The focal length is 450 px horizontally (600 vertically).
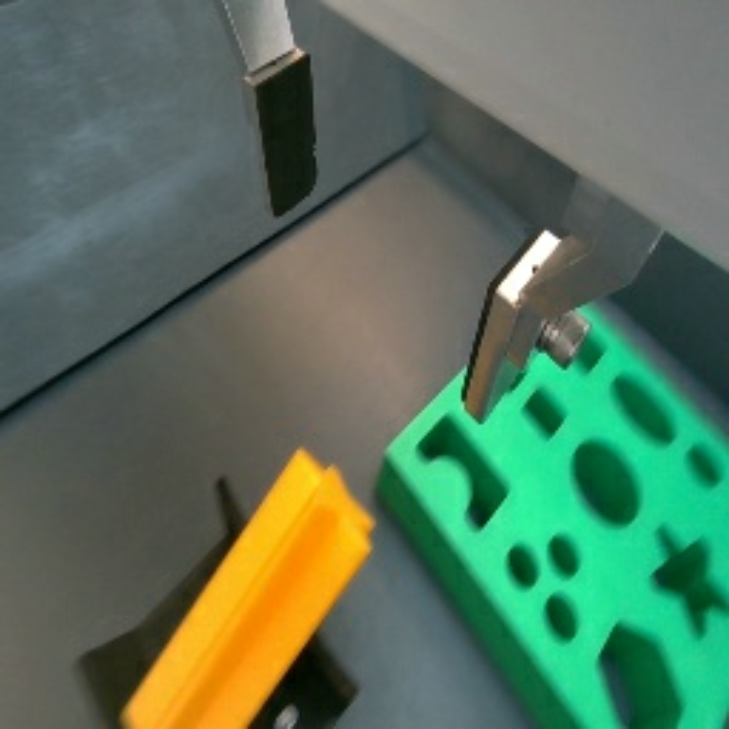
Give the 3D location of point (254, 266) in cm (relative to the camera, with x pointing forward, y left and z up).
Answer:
(44.3, 10.1, 7.3)

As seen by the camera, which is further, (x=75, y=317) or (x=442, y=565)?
(x=75, y=317)

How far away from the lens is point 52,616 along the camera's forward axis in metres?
0.29

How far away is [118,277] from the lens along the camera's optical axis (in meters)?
0.38

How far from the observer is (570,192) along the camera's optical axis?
479mm

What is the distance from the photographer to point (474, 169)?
21.57 inches

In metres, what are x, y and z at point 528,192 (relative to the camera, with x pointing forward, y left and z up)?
(0.511, -0.199, 0.149)

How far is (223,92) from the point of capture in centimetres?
42.4

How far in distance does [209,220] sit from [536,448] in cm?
32.4

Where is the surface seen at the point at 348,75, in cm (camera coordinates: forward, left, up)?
(50.4, 0.8, 24.7)

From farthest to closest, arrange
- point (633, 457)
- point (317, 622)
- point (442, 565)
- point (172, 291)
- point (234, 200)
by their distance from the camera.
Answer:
point (234, 200) > point (172, 291) > point (633, 457) > point (442, 565) > point (317, 622)

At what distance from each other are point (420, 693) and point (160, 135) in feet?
1.30

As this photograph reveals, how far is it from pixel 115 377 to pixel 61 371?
1.56 inches

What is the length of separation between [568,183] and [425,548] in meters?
0.34

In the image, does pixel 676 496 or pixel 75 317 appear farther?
pixel 75 317

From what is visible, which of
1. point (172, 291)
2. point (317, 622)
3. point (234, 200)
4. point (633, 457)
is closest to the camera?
point (317, 622)

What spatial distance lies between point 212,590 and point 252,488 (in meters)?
0.11

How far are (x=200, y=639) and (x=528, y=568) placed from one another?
0.697 feet

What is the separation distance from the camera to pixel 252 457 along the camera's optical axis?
1.165ft

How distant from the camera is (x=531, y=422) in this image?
0.34 meters

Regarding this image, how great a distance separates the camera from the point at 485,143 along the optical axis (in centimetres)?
52.9

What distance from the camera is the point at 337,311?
1.414 ft

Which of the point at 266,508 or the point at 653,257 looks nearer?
the point at 266,508
